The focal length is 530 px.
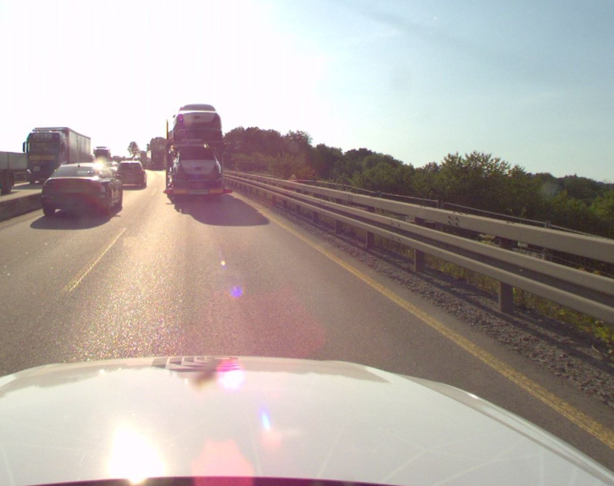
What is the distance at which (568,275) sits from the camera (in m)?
4.67

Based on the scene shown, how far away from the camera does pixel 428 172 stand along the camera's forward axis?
198 ft

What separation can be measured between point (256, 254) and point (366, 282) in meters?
2.42

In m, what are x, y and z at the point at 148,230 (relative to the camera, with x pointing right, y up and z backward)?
(-3.50, 0.22, -11.35)

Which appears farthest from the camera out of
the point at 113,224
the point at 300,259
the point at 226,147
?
the point at 226,147

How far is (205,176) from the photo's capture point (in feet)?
62.6

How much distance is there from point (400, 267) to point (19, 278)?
5.23 m

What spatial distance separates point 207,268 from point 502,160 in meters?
59.9

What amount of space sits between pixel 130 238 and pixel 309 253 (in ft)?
11.8

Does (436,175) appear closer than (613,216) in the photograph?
No

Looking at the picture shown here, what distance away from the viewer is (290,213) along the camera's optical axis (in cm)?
1569

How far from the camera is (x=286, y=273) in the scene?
7389mm

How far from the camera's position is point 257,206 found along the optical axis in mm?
17652

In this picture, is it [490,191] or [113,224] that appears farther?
[490,191]

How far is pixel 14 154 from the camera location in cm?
2375

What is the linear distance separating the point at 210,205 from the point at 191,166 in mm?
1933

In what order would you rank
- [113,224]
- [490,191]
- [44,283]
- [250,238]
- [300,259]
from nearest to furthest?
1. [44,283]
2. [300,259]
3. [250,238]
4. [113,224]
5. [490,191]

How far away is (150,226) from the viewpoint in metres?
12.0

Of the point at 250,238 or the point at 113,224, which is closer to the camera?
the point at 250,238

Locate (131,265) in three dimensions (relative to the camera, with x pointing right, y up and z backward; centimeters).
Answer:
(-257, -36, -751)

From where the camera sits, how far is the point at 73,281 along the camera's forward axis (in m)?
6.41

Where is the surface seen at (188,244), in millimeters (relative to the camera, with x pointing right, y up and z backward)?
(-2153, -48, -9454)

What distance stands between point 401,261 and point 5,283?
5674 millimetres
